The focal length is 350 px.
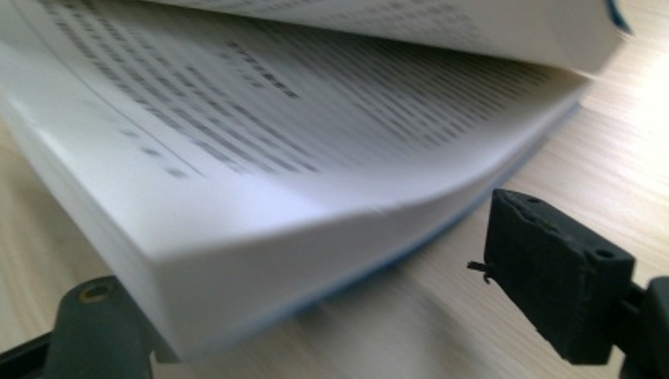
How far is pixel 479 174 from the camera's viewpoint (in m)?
0.147

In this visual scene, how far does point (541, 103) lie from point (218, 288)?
201 mm

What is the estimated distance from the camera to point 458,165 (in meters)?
0.149

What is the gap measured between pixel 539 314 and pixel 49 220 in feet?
0.566

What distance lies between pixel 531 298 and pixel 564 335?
0.034 feet

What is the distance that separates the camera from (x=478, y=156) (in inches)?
6.30

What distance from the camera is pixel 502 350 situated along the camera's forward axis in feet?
0.372

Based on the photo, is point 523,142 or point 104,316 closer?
point 104,316

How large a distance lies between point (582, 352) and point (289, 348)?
78 mm

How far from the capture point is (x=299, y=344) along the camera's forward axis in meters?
0.113

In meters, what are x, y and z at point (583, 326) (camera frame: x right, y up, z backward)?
(0.049, -0.027, -0.068)

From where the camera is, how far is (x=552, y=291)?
0.243ft

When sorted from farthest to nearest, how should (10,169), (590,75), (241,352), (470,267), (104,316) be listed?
(590,75), (10,169), (470,267), (241,352), (104,316)

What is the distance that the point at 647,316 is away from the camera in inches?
2.41

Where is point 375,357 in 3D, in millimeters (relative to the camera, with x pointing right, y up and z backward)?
(13, -53, -111)

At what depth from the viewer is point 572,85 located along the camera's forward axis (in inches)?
8.37

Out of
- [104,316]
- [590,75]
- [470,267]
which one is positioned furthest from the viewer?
[590,75]

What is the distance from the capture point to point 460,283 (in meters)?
0.128

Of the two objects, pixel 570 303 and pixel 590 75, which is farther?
pixel 590 75

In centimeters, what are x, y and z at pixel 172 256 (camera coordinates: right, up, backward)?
(-2.9, -1.2, -6.4)

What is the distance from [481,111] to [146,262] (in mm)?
175

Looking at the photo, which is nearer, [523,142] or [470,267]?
[470,267]

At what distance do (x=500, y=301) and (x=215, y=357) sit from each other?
9.8 centimetres
